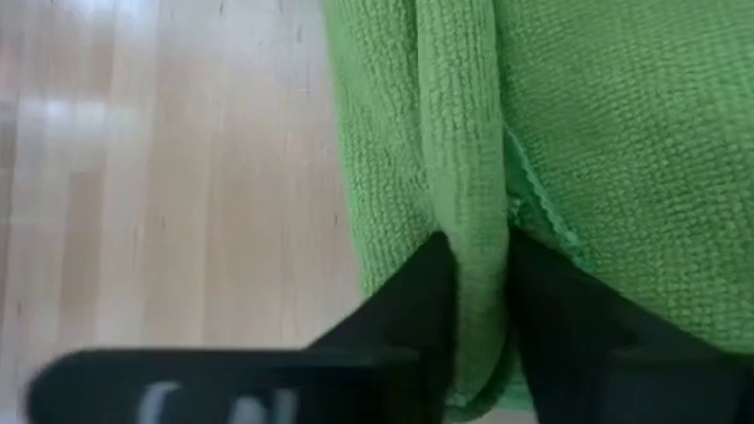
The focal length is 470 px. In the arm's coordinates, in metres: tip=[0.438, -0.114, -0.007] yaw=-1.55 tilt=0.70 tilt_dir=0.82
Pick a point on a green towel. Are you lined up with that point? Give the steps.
Green towel: pixel (466, 201)
Going straight down, the gripper lands at: (474, 267)
Error right in the picture ~ 0.003 m
Error up in the picture ~ 0.015 m
Picture right, in the arm's axes = (cos(yaw), sin(yaw)) = (cos(-1.55), sin(-1.55)) = (0.021, -1.000)
Picture up, in the arm's axes = (-sin(yaw), cos(yaw)) = (1.000, 0.021)
Move = error right * picture right + error up * picture up = 0.003 * (0.021, -1.000) + 0.015 * (1.000, 0.021) = (0.015, -0.003) m
New position = tip + move = (0.438, -0.114) + (0.015, -0.003) = (0.453, -0.117) m
Length of the move = sqrt(0.015**2 + (-0.003)**2) = 0.015 m
Lined up (within 0.02 m)? 0.015 < 0.02, so yes
